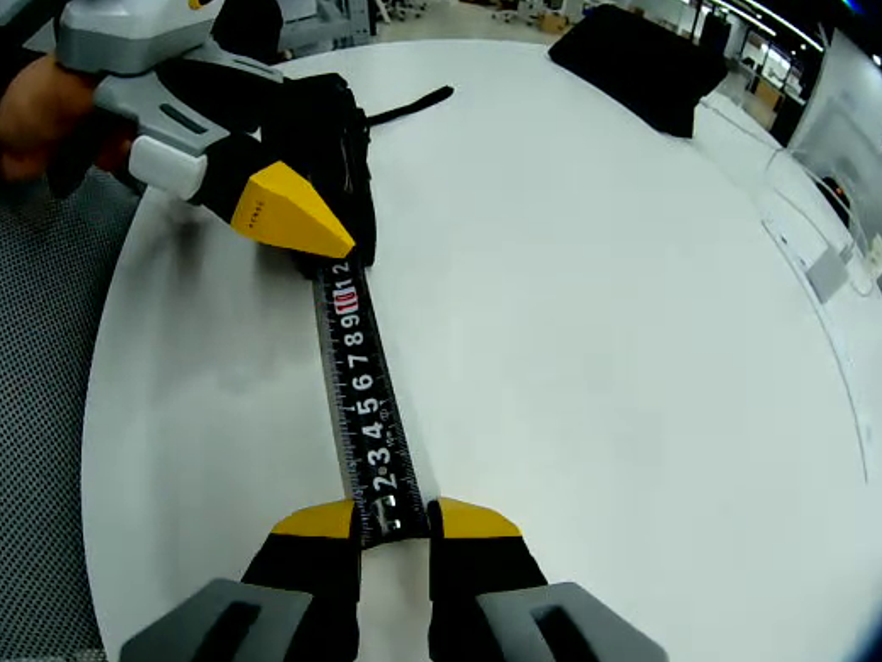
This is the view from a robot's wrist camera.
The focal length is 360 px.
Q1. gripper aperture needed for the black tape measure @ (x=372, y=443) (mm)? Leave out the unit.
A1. 21

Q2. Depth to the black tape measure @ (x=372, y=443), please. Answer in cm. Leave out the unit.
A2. 11.1

